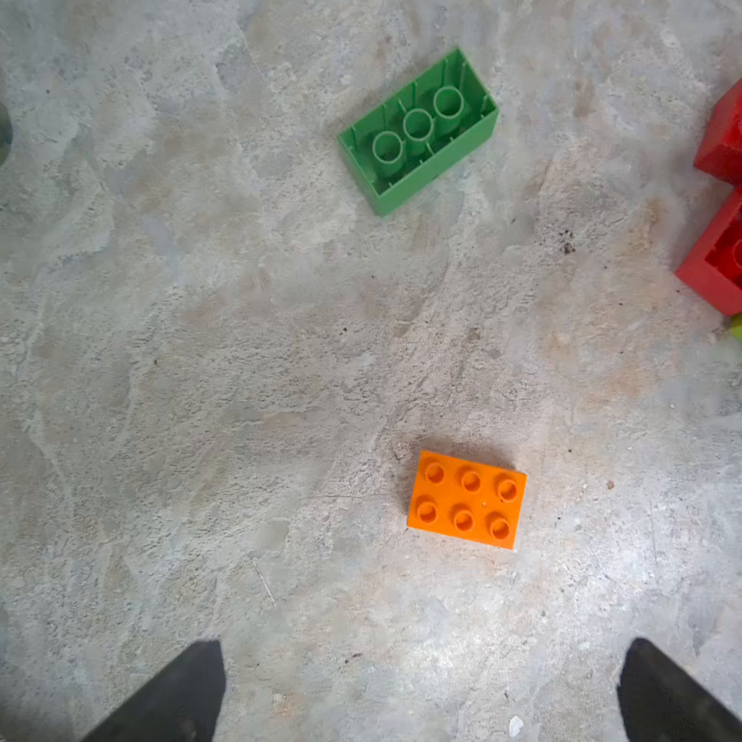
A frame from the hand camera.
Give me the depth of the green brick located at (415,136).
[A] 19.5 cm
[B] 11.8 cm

[A] 19.5 cm

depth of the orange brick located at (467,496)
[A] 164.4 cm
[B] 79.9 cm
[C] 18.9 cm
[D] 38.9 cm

[C] 18.9 cm

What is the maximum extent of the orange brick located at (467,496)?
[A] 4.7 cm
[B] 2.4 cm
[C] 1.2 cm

[A] 4.7 cm

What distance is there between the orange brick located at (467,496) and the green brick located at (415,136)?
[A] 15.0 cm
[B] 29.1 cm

[A] 15.0 cm

